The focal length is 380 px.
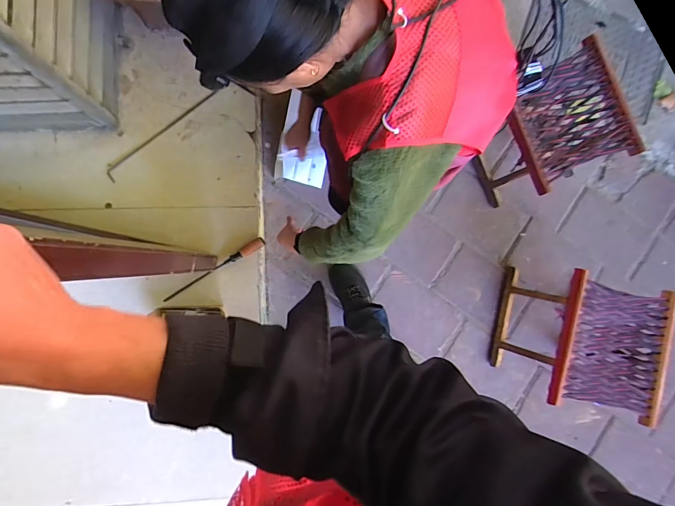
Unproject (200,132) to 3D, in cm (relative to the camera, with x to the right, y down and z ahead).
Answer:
(-40.6, -35.6, 113.5)

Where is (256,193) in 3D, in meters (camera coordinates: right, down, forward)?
(-0.241, -0.178, 1.143)

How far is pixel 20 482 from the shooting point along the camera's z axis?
42.14 inches

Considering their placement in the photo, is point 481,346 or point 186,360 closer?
point 186,360

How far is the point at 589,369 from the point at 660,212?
1079 mm

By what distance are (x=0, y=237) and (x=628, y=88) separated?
6.829 feet

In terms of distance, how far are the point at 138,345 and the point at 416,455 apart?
17.8 centimetres

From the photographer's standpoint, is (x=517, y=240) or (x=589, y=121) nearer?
(x=589, y=121)

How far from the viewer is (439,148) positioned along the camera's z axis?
695mm

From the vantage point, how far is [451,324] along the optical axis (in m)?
1.393

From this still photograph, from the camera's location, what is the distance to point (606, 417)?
4.607ft

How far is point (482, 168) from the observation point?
1401 mm

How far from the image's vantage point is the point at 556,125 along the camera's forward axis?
1.105 meters

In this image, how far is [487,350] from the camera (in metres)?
1.369

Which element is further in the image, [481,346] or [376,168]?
[481,346]

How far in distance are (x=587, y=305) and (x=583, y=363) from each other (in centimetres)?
15.6

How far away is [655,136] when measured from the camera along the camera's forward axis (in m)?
1.599

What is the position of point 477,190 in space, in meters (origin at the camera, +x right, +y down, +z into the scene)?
(0.510, -0.227, 1.401)

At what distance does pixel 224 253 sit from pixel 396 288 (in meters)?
0.594

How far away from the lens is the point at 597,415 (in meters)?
1.414

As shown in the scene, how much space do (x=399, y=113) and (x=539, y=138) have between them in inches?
27.69

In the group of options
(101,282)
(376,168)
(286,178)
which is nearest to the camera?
(376,168)

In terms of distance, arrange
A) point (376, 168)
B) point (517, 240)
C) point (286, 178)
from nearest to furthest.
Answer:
1. point (376, 168)
2. point (286, 178)
3. point (517, 240)
